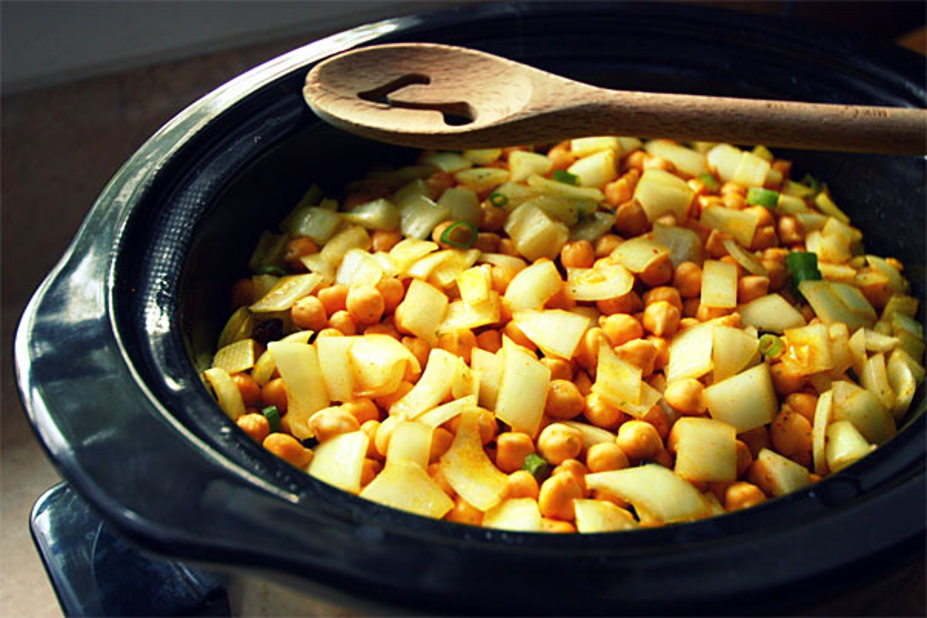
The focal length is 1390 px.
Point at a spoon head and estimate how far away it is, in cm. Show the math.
Pixel: (417, 93)
Opposite edges: (303, 93), (531, 93)
Apparent size = 531 - 303 = 228 px
Real size ~ 7.8 cm
Depth = focal length * real size / apparent size = 1390 * 7.8 / 228 = 47.6 cm
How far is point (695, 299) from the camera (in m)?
0.474
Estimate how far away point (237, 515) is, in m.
0.352
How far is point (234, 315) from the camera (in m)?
0.460
